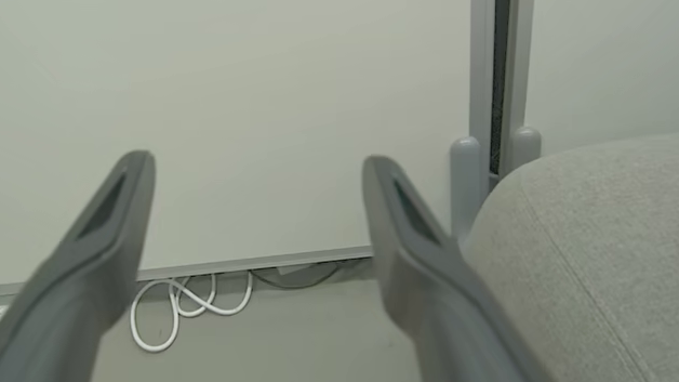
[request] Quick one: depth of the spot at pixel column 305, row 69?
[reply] Approx. 66.6 centimeters.
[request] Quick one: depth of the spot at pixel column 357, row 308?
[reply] Approx. 82.4 centimeters.
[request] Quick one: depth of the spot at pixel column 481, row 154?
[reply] Approx. 76.2 centimeters.
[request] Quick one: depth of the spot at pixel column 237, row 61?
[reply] Approx. 65.0 centimeters.
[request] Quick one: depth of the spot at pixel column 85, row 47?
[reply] Approx. 61.6 centimeters.
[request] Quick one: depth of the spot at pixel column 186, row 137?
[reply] Approx. 69.5 centimeters.
